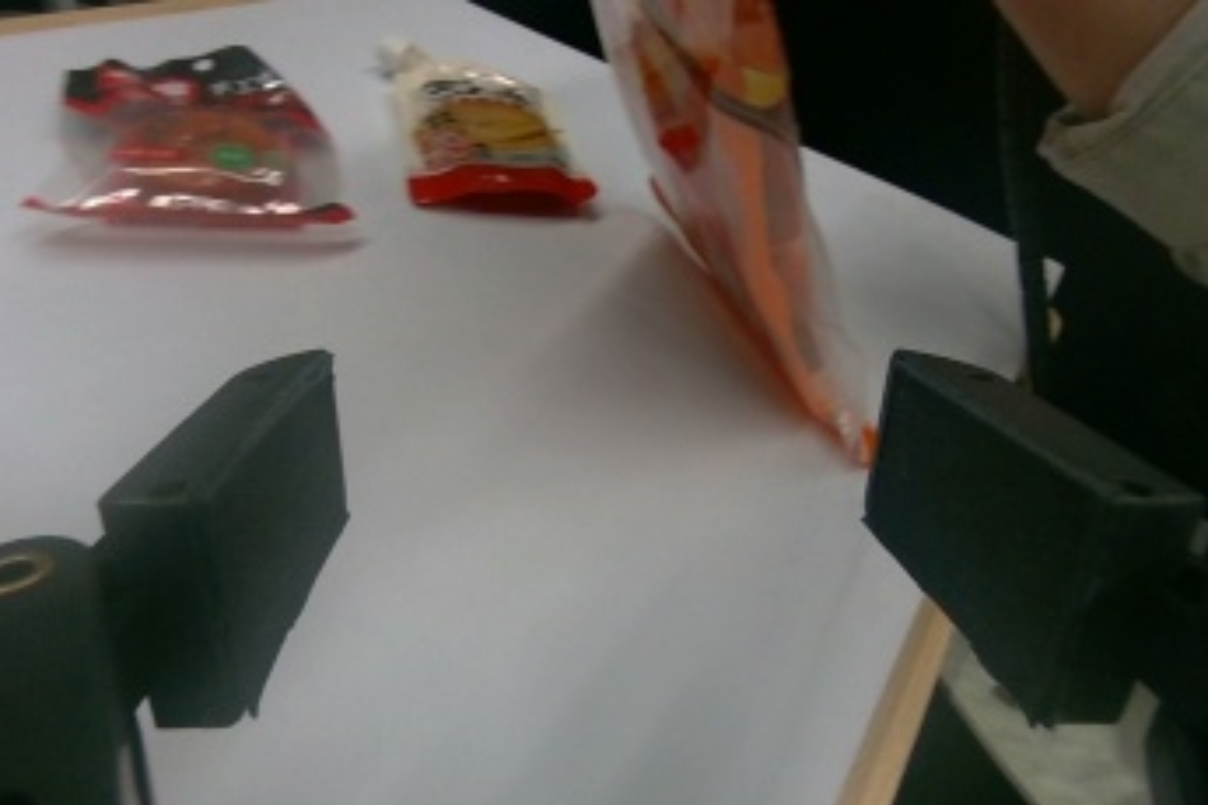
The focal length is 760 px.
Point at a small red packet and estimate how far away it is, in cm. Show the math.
Location: (190, 159)
Edge pixels: (64, 136), (327, 136)
Size in pixels = 327 − 64 = 263 px
Physical size ≈ 11.5 cm
Distance from the camera = focal length × physical size ÷ size in pixels = 760 × 11.5 ÷ 263 = 33.2 cm
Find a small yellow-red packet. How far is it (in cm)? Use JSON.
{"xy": [491, 131], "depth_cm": 38.3}
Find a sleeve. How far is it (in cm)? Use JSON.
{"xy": [1181, 159], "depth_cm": 26.9}
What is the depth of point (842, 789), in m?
0.190
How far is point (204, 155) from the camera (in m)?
0.308
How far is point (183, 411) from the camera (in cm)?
23.7
